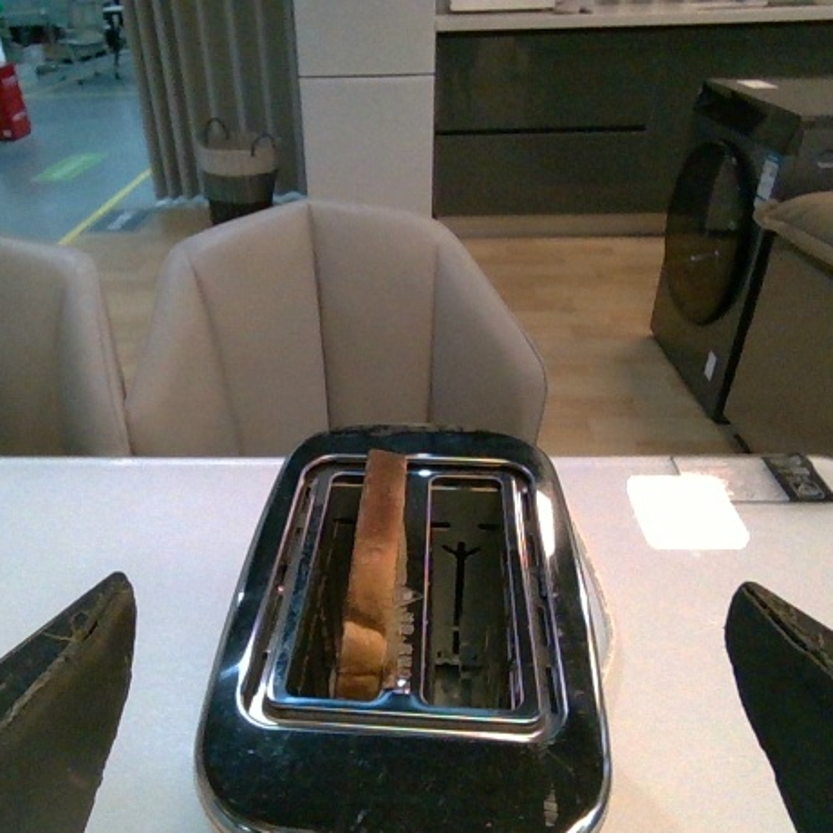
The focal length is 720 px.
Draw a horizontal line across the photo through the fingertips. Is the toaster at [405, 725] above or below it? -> below
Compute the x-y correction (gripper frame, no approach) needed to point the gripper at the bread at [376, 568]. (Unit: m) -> left 0.006 m, then down 0.119 m
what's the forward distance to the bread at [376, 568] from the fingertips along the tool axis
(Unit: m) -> 0.149 m
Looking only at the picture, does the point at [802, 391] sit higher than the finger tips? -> yes
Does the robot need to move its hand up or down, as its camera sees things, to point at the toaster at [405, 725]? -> down
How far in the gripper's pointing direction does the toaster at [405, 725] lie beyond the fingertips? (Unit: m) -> 0.097 m
